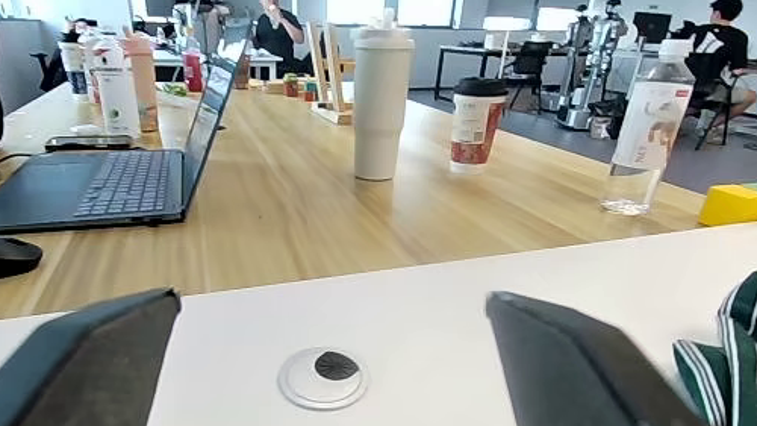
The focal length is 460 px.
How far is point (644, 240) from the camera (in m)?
0.475
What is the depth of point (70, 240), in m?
0.448
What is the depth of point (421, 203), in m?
0.563
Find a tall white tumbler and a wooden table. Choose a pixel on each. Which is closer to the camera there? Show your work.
Tall white tumbler: pixel (382, 103), depth ≈ 60.5 cm
Wooden table: pixel (276, 225), depth ≈ 49.4 cm
Comparison: 49.4 < 60.5
Closer: wooden table
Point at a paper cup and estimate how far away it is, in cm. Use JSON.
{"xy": [477, 125], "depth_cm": 64.7}
